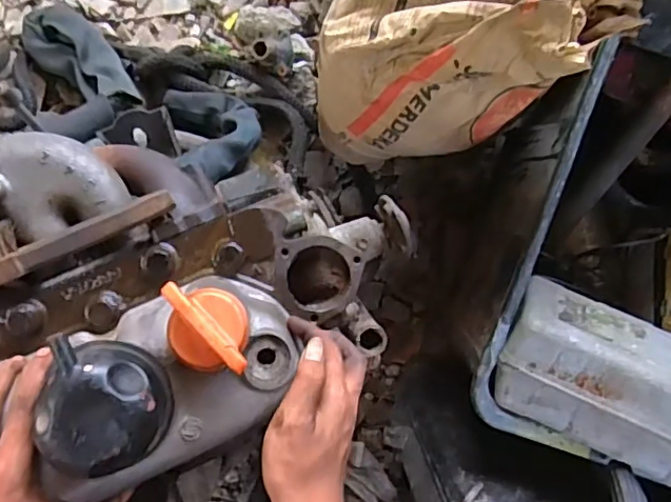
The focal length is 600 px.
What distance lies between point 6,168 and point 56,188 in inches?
1.53

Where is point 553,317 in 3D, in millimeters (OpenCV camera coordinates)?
(248, 75, 678)

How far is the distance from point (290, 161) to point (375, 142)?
0.428 feet

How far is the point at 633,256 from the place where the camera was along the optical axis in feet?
2.94

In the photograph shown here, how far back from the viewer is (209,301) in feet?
1.28

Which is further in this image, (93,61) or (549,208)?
(93,61)

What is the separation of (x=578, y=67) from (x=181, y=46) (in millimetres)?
623

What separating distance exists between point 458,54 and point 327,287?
29.1cm

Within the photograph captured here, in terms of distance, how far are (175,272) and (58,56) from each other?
56.7 cm

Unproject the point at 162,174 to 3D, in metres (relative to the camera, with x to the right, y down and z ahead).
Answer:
(-0.153, -0.068, 0.530)

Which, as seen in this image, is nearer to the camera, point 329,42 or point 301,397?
point 301,397

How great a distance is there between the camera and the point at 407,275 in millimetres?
1007

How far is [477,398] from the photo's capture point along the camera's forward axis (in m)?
0.69

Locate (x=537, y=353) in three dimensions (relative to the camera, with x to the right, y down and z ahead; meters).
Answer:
(0.222, 0.112, 0.655)

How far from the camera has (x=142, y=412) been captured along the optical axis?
0.36m

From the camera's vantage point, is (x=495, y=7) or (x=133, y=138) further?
(x=133, y=138)

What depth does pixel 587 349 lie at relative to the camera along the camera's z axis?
645 mm

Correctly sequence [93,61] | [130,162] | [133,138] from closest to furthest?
[130,162]
[133,138]
[93,61]

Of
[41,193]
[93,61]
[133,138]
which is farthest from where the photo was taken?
[93,61]

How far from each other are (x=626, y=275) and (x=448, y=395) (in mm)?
324

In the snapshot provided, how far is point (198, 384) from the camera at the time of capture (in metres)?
0.41

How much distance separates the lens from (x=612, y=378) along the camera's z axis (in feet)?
2.10

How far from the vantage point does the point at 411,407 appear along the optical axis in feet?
2.97
